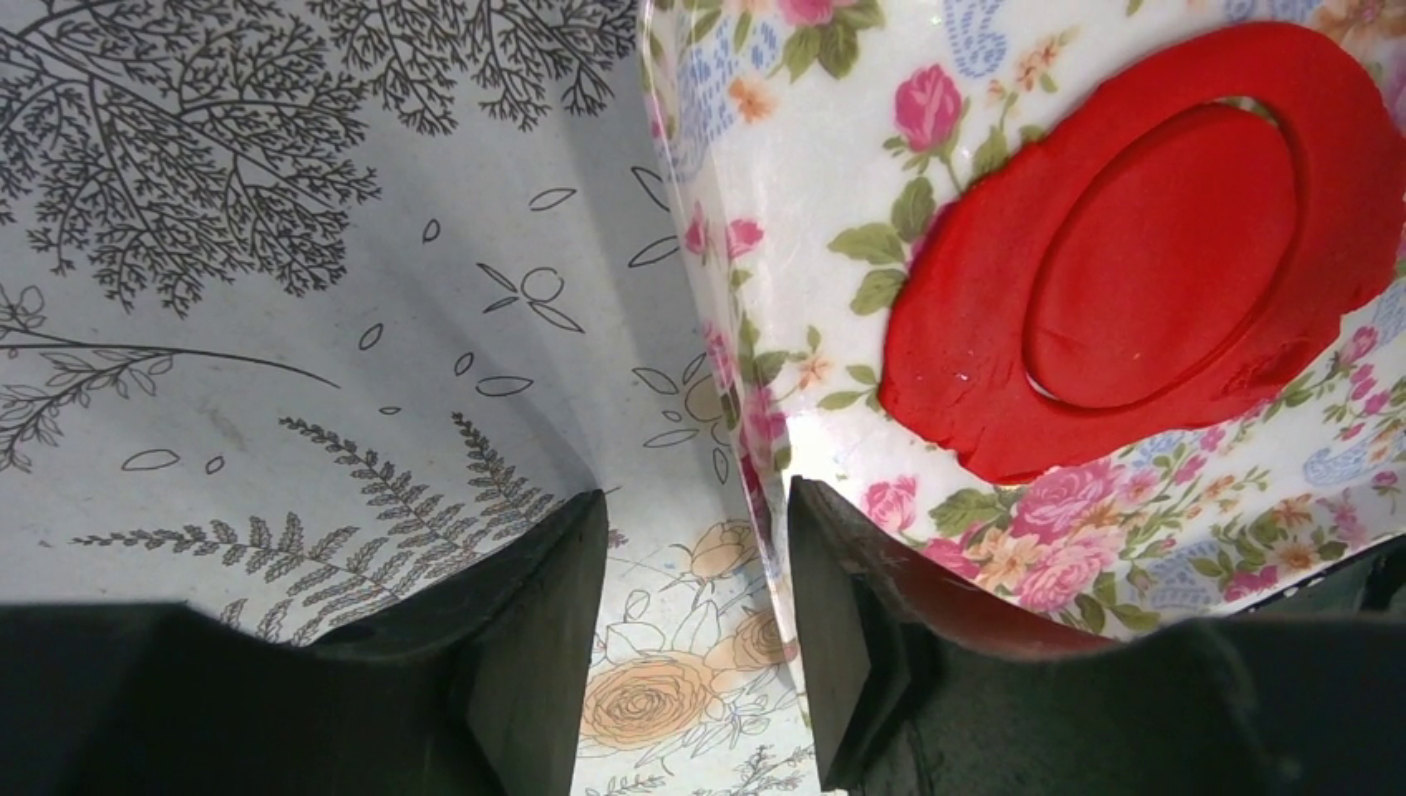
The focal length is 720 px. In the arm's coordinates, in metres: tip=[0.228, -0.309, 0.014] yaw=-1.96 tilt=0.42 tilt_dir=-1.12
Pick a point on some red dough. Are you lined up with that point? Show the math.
Red dough: at (1144, 272)
Spot straight below the gripper: (689, 480)
Gap right in the image ≈ 0.096 m
Gap up in the image ≈ 0.040 m
Image right, in the arm's axes = (cos(yaw), sin(yaw)) = (cos(-1.96), sin(-1.96)) = (-0.379, -0.925)
Image up, in the arm's axes = (-sin(yaw), cos(yaw)) = (0.925, -0.379)
Move = gap right × image right + gap up × image up = 0.096 × (-0.379, -0.925) + 0.040 × (0.925, -0.379) = (0.001, -0.104) m
Goal = tip + move = (0.228, -0.309) + (0.001, -0.104) = (0.229, -0.413) m
Length of the move = √(0.001² + (-0.104)²) = 0.104 m
Lined up (within 0.02 m)? 0.104 ≥ 0.02, so no
